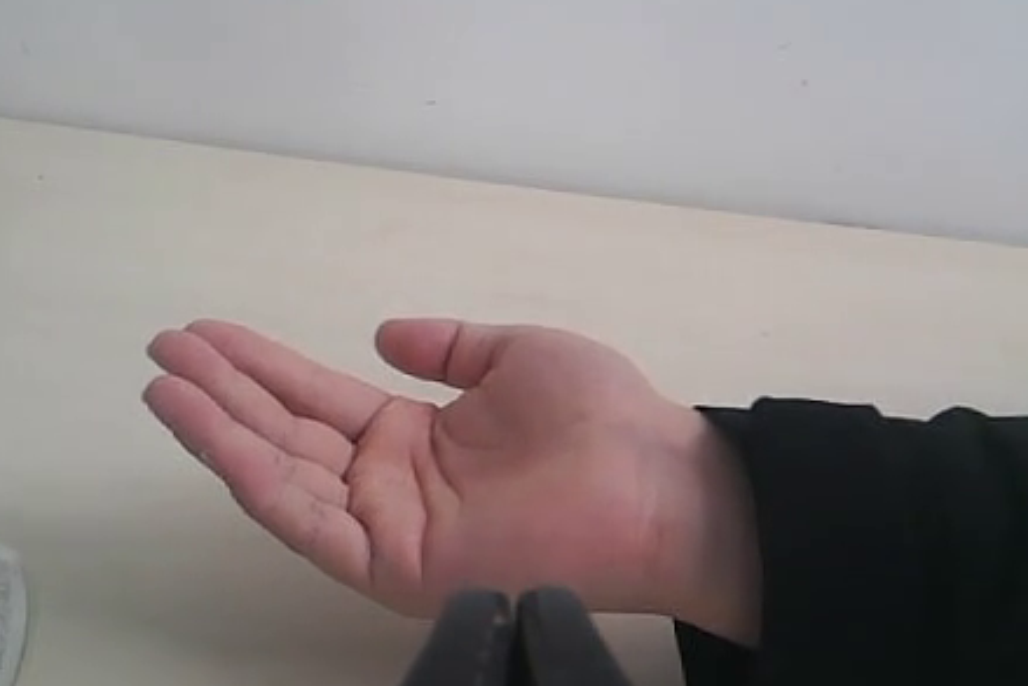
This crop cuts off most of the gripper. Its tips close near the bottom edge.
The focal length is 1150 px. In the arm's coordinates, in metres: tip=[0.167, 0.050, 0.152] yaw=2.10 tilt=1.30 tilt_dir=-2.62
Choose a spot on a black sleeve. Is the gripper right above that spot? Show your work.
Black sleeve: at (1012, 595)
Going straight down, the gripper lands: below the picture
Offset right in the picture ≈ 0.117 m
Offset up in the picture ≈ 0.102 m
Picture right, in the arm's axes = (cos(yaw), sin(yaw)) = (cos(2.10), sin(2.10)) = (-0.505, 0.863)
Picture up, in the arm's axes = (-sin(yaw), cos(yaw)) = (-0.863, -0.505)
Move = offset right × picture right + offset up × picture up = 0.117 × (-0.505, 0.863) + 0.102 × (-0.863, -0.505) = (-0.147, 0.049) m
Goal = tip + move = (0.167, 0.050) + (-0.147, 0.049) = (0.020, 0.099) m
Distance to move = √((-0.147)² + 0.049²) = 0.155 m
Lined up (within 0.02 m)? 0.155 ≥ 0.02, so no
